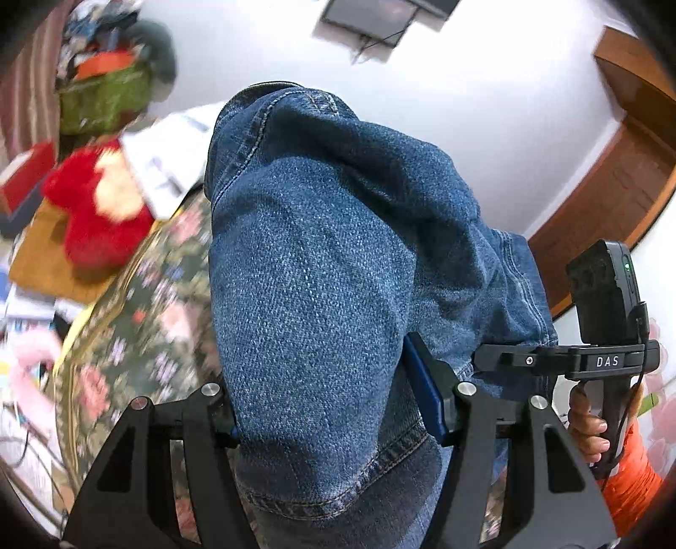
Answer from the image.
Tell me which of point (464, 66) and point (268, 213) sits nearer to the lens. Reply in plain English.
Point (268, 213) sits closer.

From this vantage point, how far off is point (335, 421)? Reply in plain English.
Maybe 0.079 m.

Quick one: depth of point (386, 199)? Reply in plain English.
0.114 m or so.

Quick sanity check: point (191, 131) more than 1 m out from the camera?
No.

What's the depth of point (527, 95) in this frame? Reply in plain English.
1.074 m or so.

What depth does the camera see point (441, 198) at? Reply in plain English.
0.106 m, roughly.

distance from point (268, 213) to point (527, 95)? Reply in plain English.
My estimate is 1.998 m.

